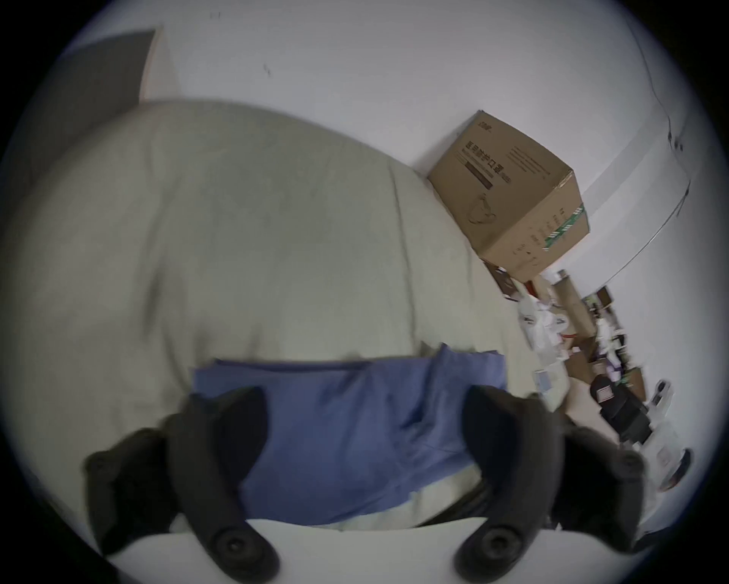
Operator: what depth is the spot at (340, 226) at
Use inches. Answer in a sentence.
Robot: It's roughly 15.2 inches from the lens.
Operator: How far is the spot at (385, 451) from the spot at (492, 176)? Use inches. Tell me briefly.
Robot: roughly 37.2 inches
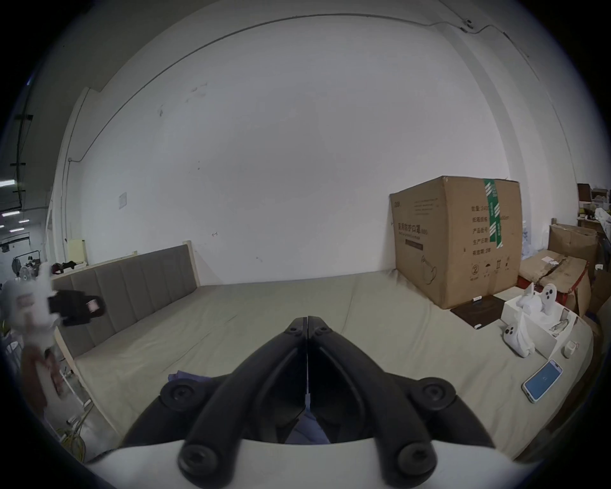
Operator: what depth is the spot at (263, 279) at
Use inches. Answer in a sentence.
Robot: It's roughly 49.1 inches from the lens.
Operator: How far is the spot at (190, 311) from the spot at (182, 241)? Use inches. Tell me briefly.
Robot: roughly 29.4 inches
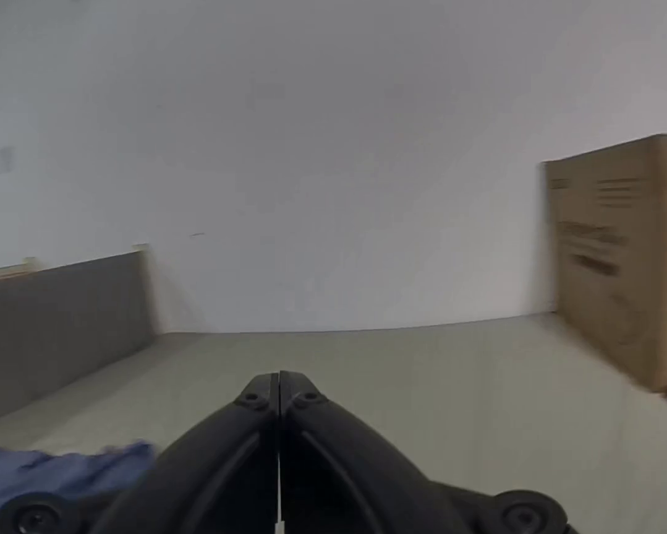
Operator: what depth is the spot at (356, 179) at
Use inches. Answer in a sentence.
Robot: It's roughly 44.6 inches from the lens.
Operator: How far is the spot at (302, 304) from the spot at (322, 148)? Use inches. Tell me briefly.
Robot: roughly 21.4 inches
